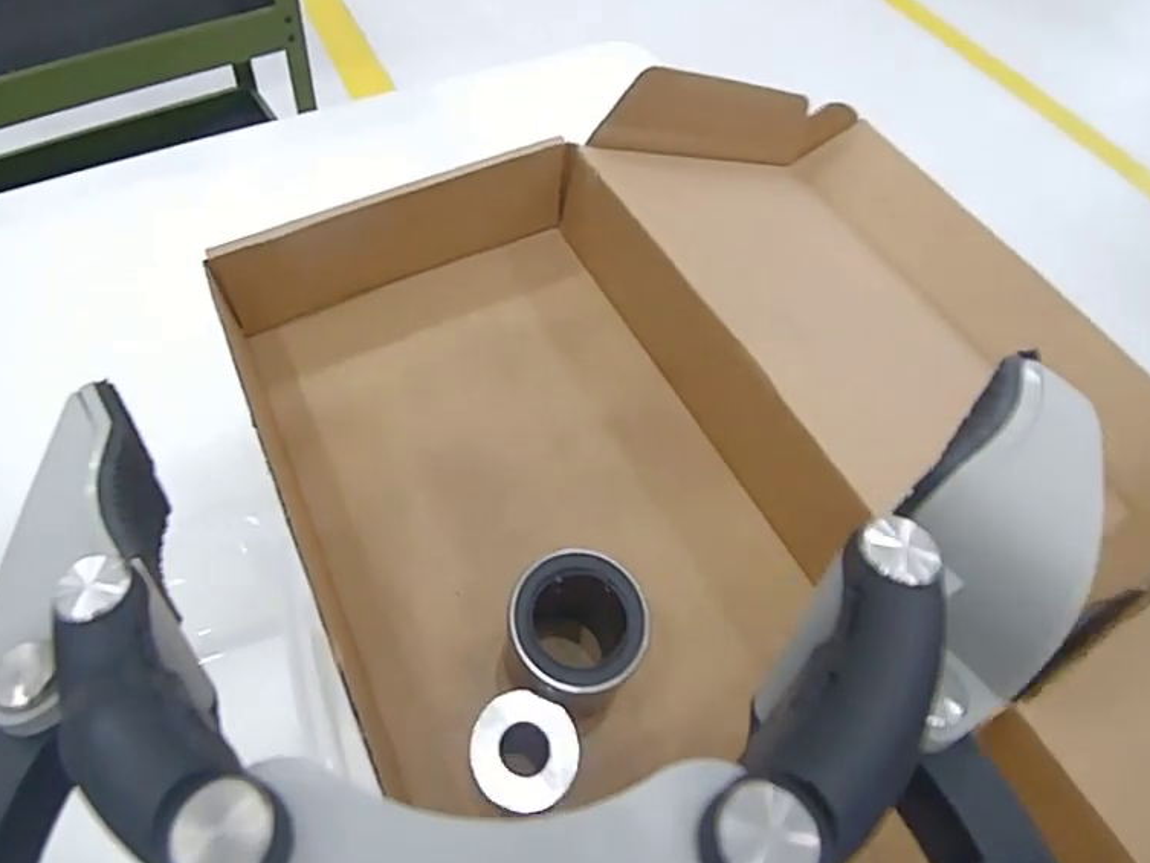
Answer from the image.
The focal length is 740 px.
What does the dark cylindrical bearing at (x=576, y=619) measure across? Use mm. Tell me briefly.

roughly 50 mm

